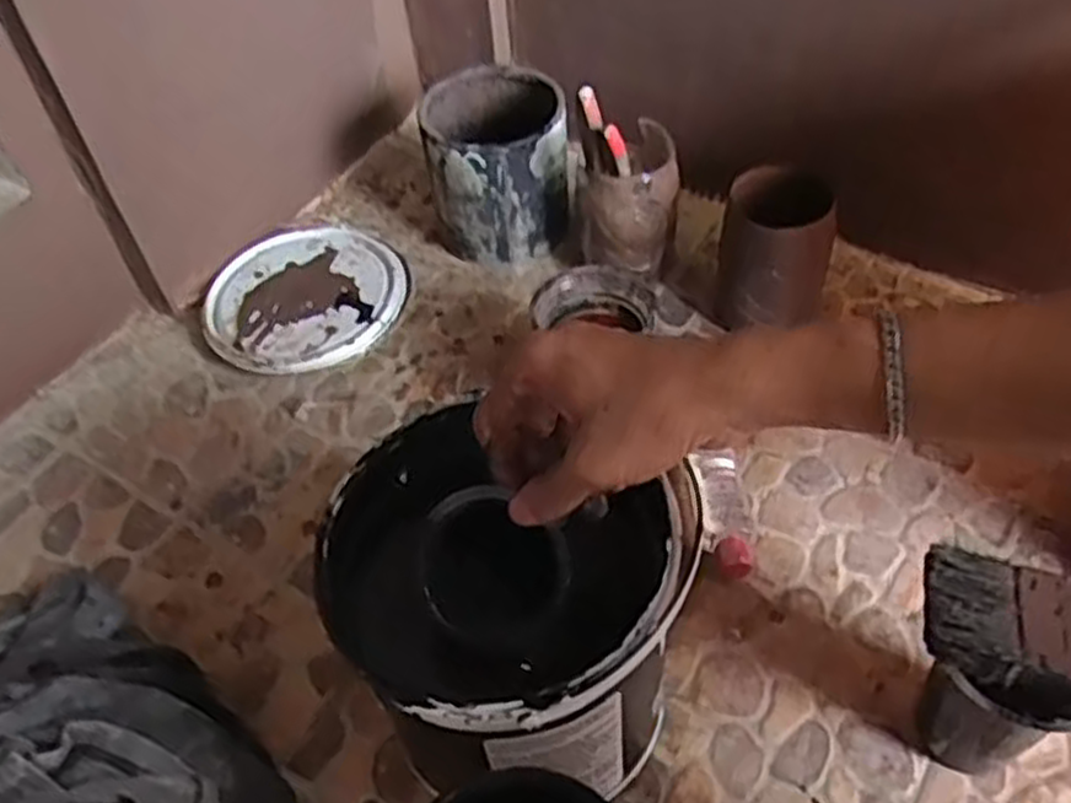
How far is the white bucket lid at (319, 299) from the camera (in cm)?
83.4
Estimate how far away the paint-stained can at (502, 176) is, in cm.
84.6
